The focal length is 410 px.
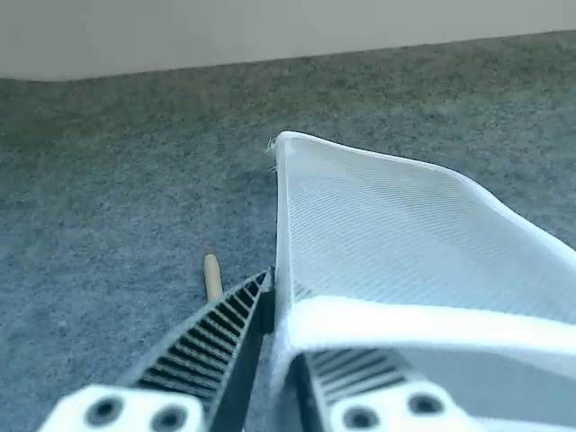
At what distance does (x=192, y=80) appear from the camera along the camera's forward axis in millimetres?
470

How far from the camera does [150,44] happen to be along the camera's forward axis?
45.6 centimetres

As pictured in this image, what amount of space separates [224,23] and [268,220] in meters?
0.244

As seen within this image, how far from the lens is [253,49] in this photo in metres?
0.462

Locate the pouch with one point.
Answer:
(396, 244)

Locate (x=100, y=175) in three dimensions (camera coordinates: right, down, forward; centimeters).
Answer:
(-17.7, -3.8, 38.5)

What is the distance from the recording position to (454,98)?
384 mm

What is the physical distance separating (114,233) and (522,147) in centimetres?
34.0

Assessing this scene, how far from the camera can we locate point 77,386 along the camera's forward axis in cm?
25.4

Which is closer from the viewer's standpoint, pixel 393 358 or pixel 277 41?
pixel 393 358

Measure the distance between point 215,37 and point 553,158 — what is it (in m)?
0.349

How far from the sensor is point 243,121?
40.8cm

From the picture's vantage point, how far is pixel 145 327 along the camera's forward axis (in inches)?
10.79

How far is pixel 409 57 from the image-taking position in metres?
0.439

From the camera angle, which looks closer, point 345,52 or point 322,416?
point 322,416

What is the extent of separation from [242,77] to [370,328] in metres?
0.415

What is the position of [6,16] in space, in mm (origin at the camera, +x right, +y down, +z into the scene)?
(-294, -209, 421)

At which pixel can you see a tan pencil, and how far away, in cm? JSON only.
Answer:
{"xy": [211, 273], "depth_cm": 28.4}

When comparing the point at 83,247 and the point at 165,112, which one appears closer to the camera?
the point at 83,247
